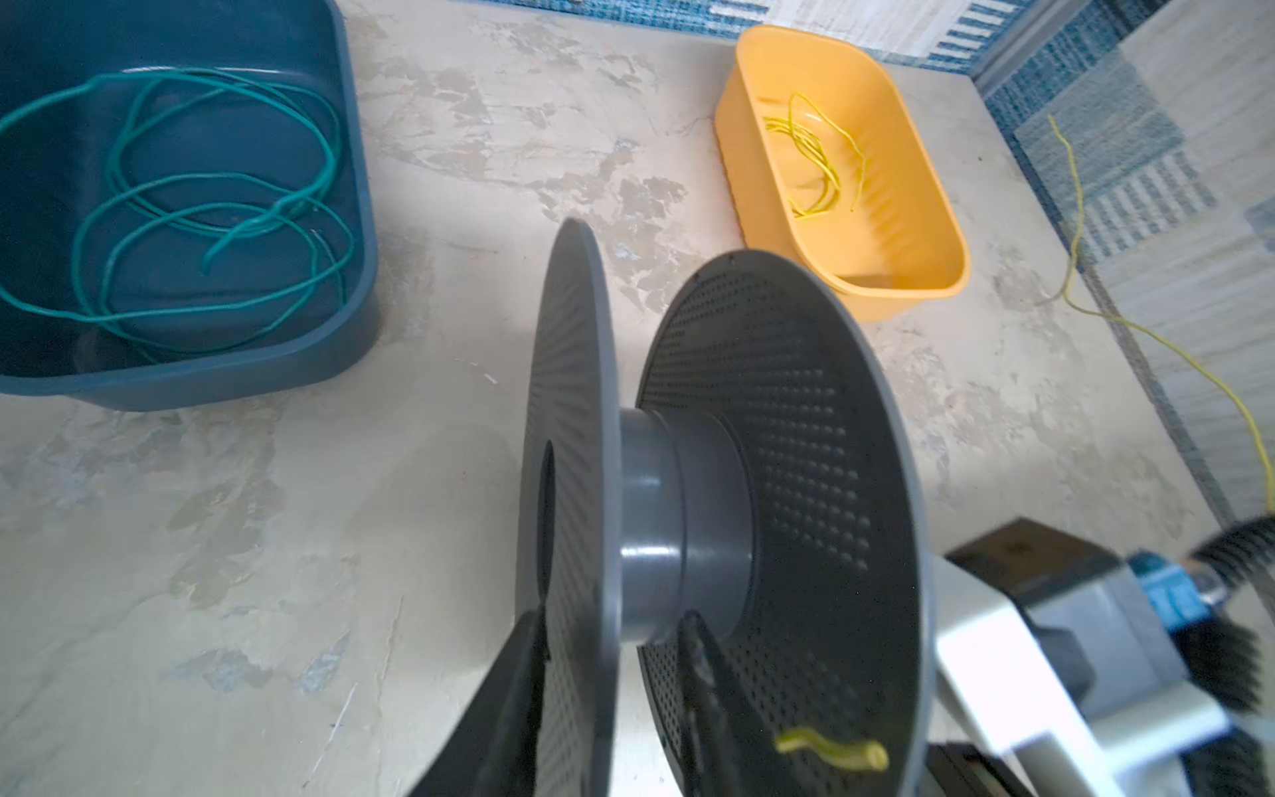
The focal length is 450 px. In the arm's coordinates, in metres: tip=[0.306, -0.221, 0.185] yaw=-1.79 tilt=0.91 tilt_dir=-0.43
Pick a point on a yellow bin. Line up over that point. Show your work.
Yellow bin: pixel (887, 250)
Spot straight below the gripper: (529, 617)
Gap right in the image: about 0.301 m
Gap up in the image: about 0.274 m
Image right, in the arm's axes = (cos(yaw), sin(yaw)) = (cos(-1.79), sin(-1.79)) = (-0.217, -0.976)
Image up, in the arm's axes = (-sin(yaw), cos(yaw)) = (0.976, -0.217)
Move = gap right * image right + gap up * image up = 0.301 * (-0.217, -0.976) + 0.274 * (0.976, -0.217) = (0.202, -0.353) m
Goal = tip + move = (0.306, -0.221) + (0.202, -0.353) = (0.508, -0.574) m
Distance to move = sqrt(0.202^2 + (-0.353)^2) = 0.407 m
Already lined up (within 0.02 m)? 0.407 >= 0.02, so no
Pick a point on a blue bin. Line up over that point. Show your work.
Blue bin: pixel (312, 350)
Spot straight below the gripper: (529, 617)
Gap right in the image: about -0.111 m
Gap up in the image: about 0.107 m
Image right, in the arm's axes = (cos(yaw), sin(yaw)) = (cos(-1.79), sin(-1.79)) = (-0.217, -0.976)
Image up, in the arm's axes = (-sin(yaw), cos(yaw)) = (0.976, -0.217)
Move = gap right * image right + gap up * image up = -0.111 * (-0.217, -0.976) + 0.107 * (0.976, -0.217) = (0.129, 0.085) m
Goal = tip + move = (0.306, -0.221) + (0.129, 0.085) = (0.435, -0.136) m
Distance to move = sqrt(0.129^2 + 0.085^2) = 0.154 m
Already lined up (within 0.02 m)? 0.154 >= 0.02, so no
